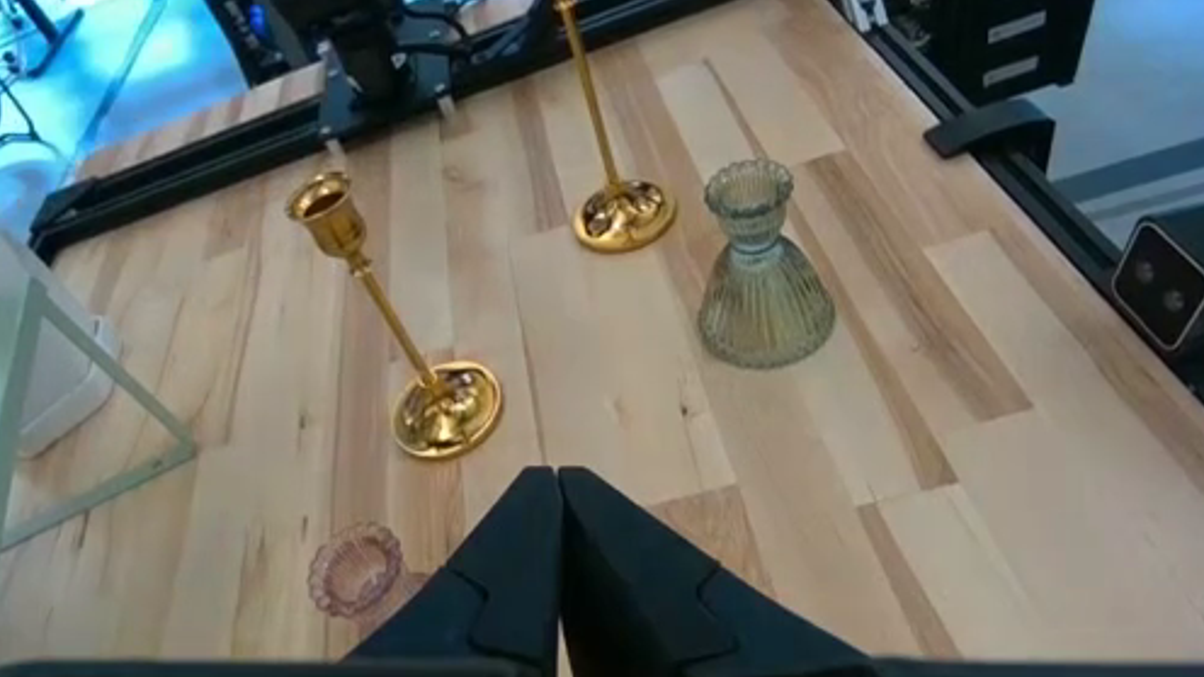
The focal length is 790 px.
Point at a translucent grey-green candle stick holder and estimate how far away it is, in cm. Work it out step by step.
Pixel: (765, 311)
Endpoints: (765, 161), (765, 367)
Size in the image = 367 - 161 = 206 px
Actual size ≈ 10.9 cm
Depth = focal length × actual size / size in the image = 790 × 10.9 / 206 = 41.8 cm
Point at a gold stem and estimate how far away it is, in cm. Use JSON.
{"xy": [566, 1], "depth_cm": 42.4}
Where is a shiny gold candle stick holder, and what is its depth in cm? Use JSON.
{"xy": [452, 399], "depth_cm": 46.4}
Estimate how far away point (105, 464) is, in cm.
55.5
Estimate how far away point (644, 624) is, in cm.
6.5
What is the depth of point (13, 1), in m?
4.13
